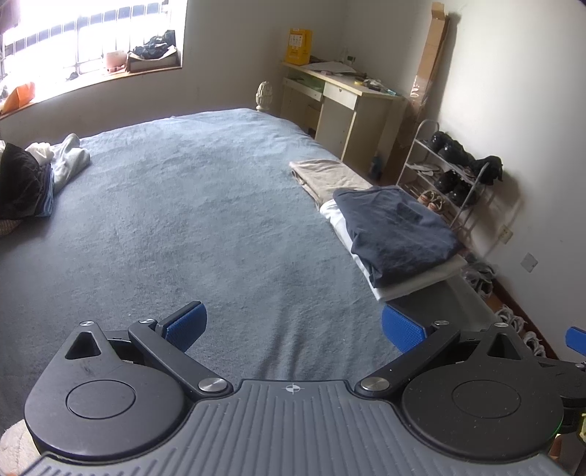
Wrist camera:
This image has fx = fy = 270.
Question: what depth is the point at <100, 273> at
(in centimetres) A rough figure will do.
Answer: Relative to the camera, the point at <100, 273> sits at a depth of 45cm.

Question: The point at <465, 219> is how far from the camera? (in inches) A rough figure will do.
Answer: The depth of the point at <465, 219> is 53in.

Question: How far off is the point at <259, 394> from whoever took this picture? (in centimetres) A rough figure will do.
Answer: The distance between the lens and the point at <259, 394> is 6cm.

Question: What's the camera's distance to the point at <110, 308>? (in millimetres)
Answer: The z-distance from the camera to the point at <110, 308> is 406mm.

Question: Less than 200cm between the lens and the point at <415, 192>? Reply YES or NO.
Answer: YES

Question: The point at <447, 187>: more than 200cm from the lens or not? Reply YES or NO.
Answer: NO

